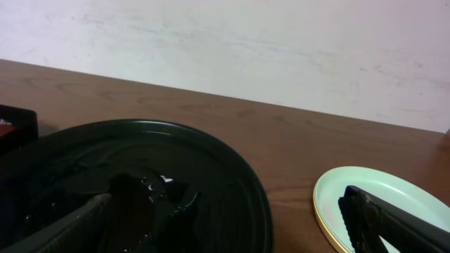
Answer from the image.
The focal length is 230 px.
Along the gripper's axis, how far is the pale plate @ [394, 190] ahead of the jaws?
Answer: about 20.6 cm
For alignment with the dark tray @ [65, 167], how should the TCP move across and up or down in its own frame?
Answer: left: 22.4 cm; down: 11.5 cm
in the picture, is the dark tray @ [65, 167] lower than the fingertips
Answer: no
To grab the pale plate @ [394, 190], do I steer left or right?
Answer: right
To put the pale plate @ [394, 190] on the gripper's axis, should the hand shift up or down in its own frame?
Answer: down
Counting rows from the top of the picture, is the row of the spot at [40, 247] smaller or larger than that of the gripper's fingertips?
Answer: larger
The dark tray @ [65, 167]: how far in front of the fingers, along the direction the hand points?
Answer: about 19.1 cm
